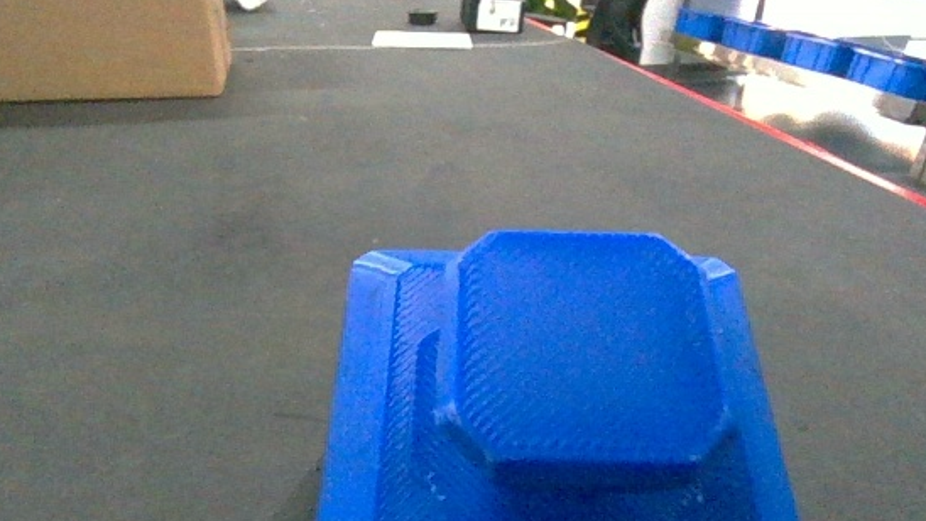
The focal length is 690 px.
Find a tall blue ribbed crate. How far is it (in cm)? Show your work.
Pixel: (558, 511)
Edges: (325, 462), (781, 462)
Apparent span = 781 - 325 = 456 px
Actual span ~ 4.5 cm
Depth = focal length * actual span / apparent span = 690 * 4.5 / 456 = 6.8 cm
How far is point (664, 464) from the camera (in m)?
0.056
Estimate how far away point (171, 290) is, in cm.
54.9
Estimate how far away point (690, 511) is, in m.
0.064
